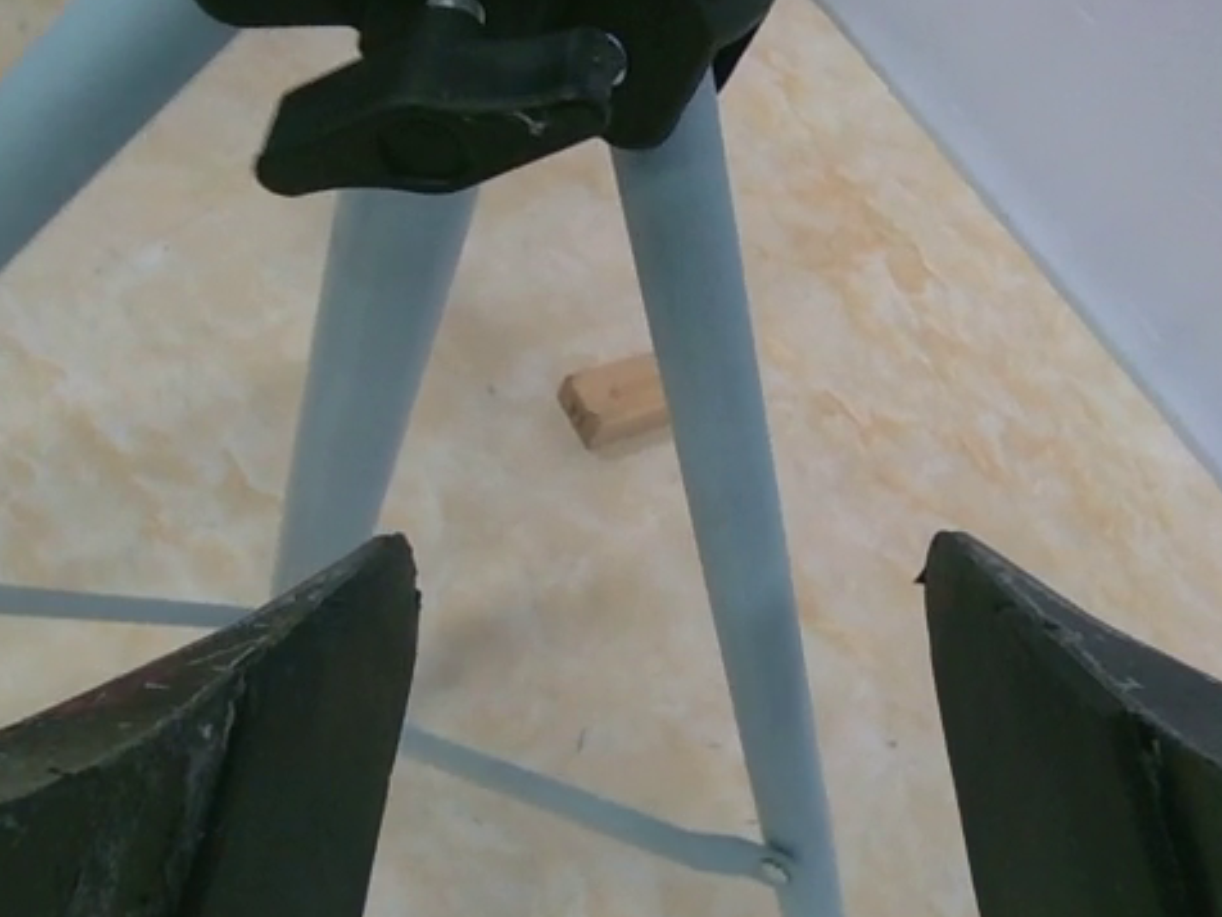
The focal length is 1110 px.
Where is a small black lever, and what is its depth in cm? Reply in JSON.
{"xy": [455, 104], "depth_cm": 10.1}
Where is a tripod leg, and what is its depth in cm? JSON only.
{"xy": [673, 181], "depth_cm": 12.9}
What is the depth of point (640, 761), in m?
0.345
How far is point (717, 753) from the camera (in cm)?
35.5
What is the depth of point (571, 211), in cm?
46.5
